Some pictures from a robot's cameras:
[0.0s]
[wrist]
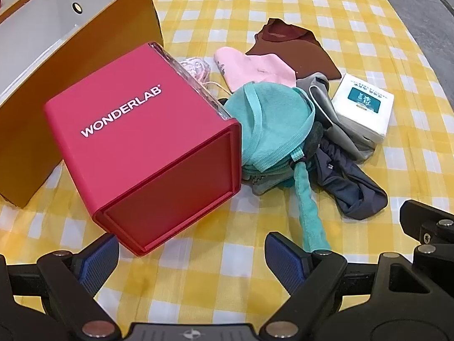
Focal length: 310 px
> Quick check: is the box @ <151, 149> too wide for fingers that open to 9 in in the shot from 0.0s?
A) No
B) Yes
A
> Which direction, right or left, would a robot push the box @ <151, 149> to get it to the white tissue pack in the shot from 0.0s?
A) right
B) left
A
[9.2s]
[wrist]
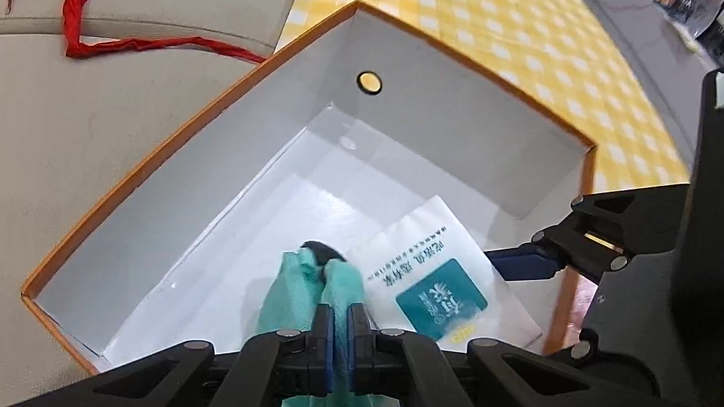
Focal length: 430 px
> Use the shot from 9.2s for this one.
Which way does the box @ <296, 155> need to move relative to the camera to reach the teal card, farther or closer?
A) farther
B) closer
B
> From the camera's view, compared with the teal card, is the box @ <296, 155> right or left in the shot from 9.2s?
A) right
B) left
B
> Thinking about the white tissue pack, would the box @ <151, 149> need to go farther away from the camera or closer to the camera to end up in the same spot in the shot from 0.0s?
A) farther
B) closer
A
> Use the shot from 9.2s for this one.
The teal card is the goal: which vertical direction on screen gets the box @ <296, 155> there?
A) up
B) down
B
